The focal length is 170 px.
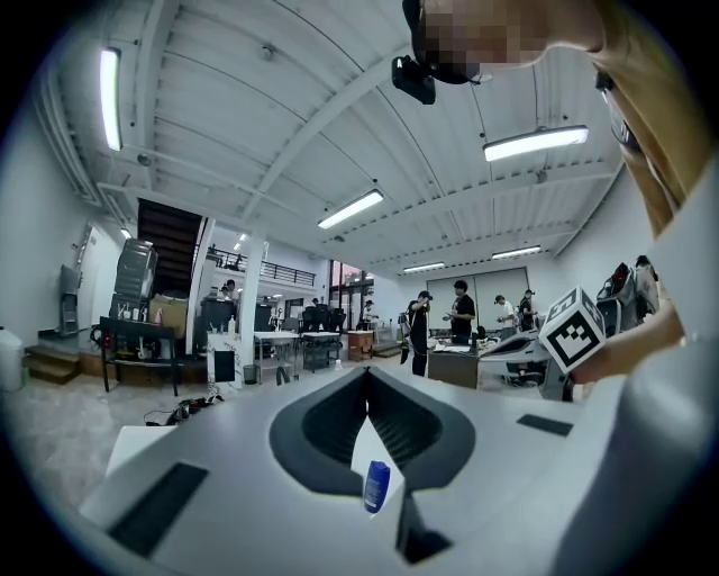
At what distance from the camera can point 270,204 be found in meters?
2.463

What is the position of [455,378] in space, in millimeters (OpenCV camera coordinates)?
(894, 891, 1388)

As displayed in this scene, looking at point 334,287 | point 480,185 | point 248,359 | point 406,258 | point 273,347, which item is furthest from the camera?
point 334,287

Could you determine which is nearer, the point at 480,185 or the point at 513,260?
the point at 480,185

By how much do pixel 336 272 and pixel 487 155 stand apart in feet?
15.956

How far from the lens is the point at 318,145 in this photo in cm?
152.5

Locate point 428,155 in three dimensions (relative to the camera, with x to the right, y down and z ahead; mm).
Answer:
(768, -1497, 1608)

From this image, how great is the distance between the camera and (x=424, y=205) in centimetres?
242.6

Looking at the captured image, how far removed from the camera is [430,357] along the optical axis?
5.150ft

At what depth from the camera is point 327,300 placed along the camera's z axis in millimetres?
5446

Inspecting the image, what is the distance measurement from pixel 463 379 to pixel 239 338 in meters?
2.738

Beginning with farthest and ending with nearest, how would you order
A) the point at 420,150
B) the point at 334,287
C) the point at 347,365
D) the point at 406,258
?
the point at 334,287
the point at 406,258
the point at 347,365
the point at 420,150

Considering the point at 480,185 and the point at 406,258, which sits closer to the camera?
the point at 480,185

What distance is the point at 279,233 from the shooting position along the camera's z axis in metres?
3.134

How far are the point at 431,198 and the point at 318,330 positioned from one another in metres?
3.770

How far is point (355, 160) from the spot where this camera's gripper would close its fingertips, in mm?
2237

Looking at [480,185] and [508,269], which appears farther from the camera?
[508,269]

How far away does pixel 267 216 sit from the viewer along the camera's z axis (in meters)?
2.788

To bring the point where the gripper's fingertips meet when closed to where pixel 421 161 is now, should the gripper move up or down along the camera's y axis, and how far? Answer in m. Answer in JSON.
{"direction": "up", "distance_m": 1.519}

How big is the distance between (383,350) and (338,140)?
4898mm

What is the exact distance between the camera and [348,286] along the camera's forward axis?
211.16 inches

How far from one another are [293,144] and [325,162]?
18.18 inches

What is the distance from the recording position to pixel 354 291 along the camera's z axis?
5.289 metres

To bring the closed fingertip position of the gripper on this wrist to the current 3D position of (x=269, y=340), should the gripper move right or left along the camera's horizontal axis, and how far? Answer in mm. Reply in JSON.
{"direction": "left", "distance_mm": 1541}

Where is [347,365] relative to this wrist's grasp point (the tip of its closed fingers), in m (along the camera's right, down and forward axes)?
(-0.342, 1.816, 3.657)

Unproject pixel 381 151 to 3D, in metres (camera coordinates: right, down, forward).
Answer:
(0.217, -1.503, 1.608)

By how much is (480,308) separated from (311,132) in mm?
5746
